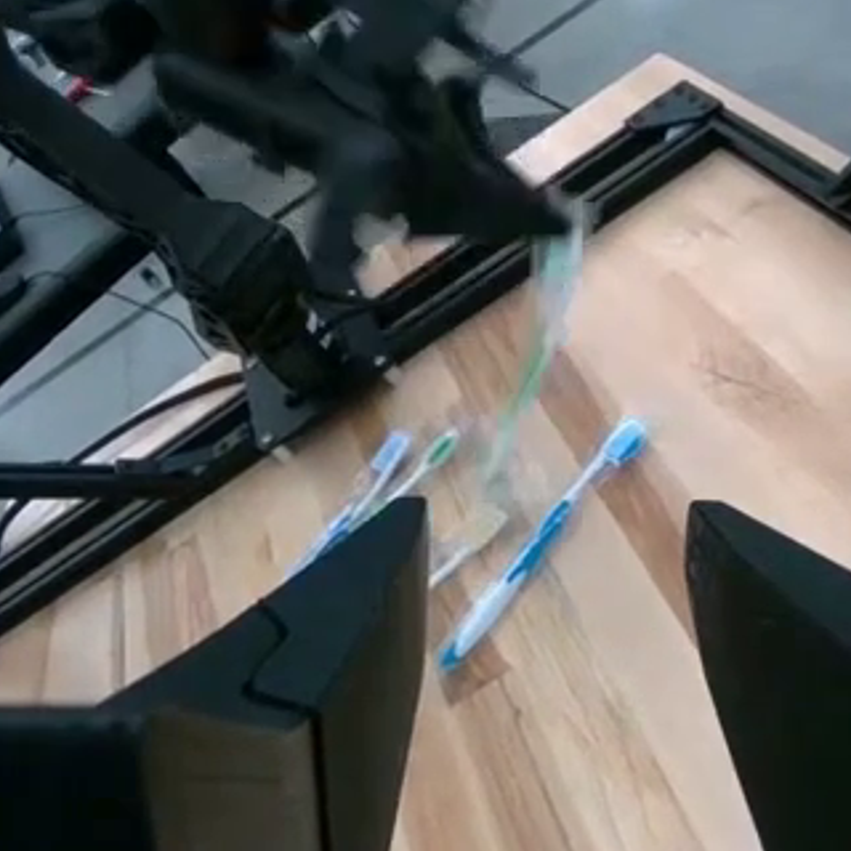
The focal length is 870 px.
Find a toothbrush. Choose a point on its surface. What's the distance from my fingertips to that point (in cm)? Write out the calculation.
Where the fingertips would meet: pixel (560, 533), depth ≈ 10.9 cm
Toothbrush: pixel (626, 440), depth ≈ 51.7 cm
Ahead = object depth - fingertip depth = 51.7 - 10.9 = 40.8 cm
Right of the fingertips ≈ 7.9 cm
Down from the fingertips ≈ 1.4 cm
Distance = √(ahead² + right² + down²) = √(40.8² + 7.9² + 1.4²) = 41.6 cm
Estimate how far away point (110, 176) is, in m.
0.575
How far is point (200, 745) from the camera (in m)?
0.043
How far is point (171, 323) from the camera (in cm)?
279.2
